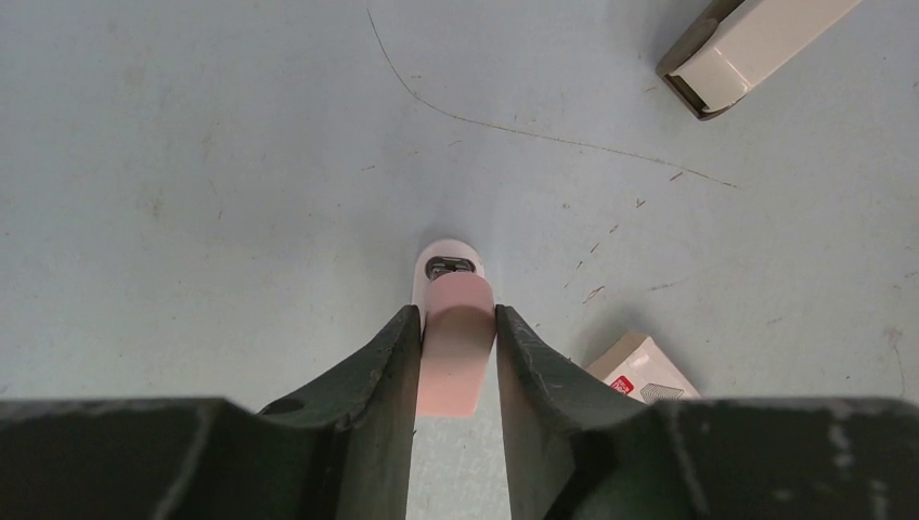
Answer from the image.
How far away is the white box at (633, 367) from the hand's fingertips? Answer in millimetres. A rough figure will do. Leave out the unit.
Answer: 85
